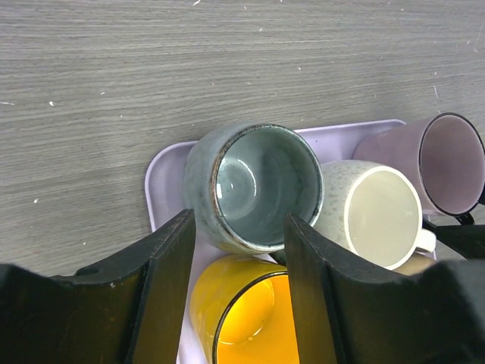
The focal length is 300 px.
Relative to the gripper, the lavender tray near (163,182) is on the left.
The along-axis distance from the fingertips to the lavender tray near (163,182) works out to 7.2 cm.
